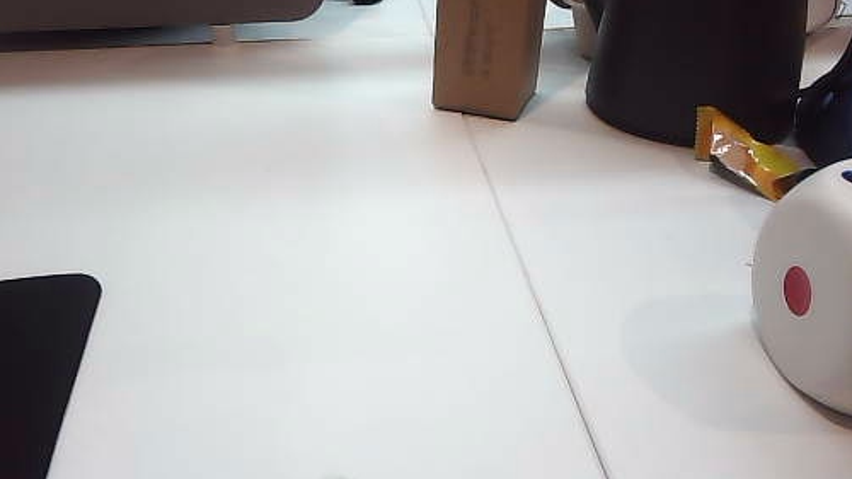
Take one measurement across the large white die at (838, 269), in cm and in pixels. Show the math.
Physical span ≈ 9.9 cm
Edge pixels: (838, 164), (838, 408)
Span in the image = 408 − 164 = 244 px
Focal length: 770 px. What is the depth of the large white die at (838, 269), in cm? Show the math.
Distance = focal length × physical span ÷ span in the image = 770 × 9.9 ÷ 244 = 31.2 cm
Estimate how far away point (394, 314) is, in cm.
37.3
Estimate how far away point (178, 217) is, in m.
0.458
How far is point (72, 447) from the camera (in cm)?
30.3
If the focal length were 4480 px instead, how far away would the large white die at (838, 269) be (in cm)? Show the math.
Distance = focal length × physical span ÷ span in the image = 4480 × 9.9 ÷ 244 = 181.8 cm
